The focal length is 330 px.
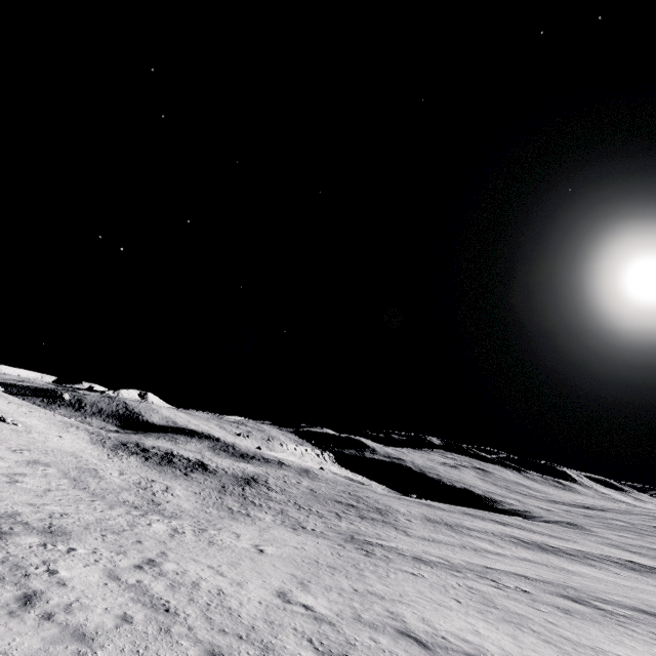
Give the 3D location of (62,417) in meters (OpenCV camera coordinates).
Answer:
(-48.76, 16.44, 60.12)

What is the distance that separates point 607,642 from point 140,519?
75.2 ft

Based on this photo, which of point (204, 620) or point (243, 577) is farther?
point (243, 577)

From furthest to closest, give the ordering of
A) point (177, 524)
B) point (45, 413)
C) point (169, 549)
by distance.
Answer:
point (45, 413)
point (177, 524)
point (169, 549)

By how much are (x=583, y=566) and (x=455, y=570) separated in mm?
28690

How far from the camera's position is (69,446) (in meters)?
41.6

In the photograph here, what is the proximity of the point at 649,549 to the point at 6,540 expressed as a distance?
12158 cm

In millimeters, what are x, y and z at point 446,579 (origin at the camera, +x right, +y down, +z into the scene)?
(6232, 13246, 17266)

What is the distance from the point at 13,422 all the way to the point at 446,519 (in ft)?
199

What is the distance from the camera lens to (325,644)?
25.2 ft

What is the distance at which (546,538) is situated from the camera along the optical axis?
218 feet

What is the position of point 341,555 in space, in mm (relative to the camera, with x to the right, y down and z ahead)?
(820, 13454, 19438)

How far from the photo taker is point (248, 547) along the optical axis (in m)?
17.4

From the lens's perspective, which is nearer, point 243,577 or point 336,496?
point 243,577

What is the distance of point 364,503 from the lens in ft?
164

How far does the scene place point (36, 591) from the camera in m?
7.16

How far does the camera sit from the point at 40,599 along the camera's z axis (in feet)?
22.6

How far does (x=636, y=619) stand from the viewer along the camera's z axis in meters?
15.5

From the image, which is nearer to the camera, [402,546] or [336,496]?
[402,546]

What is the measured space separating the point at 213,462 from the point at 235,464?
4.54 meters

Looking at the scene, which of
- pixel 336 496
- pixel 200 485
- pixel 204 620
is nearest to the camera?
pixel 204 620

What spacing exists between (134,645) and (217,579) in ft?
17.8

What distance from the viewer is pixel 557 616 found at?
13820mm
